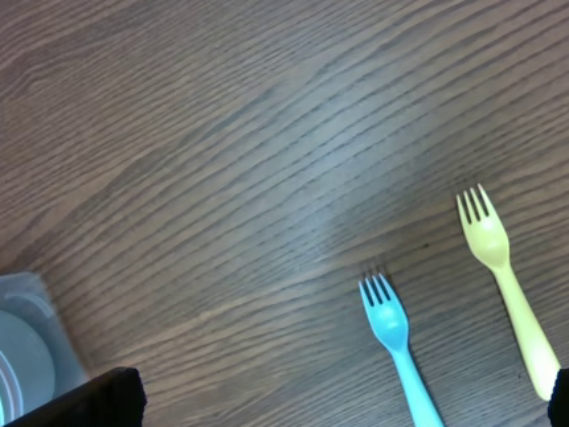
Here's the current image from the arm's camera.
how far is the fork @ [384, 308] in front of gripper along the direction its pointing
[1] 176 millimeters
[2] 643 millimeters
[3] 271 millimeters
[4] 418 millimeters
1

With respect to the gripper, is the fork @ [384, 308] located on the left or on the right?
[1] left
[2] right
2

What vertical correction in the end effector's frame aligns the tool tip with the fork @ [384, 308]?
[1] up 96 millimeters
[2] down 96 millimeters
2

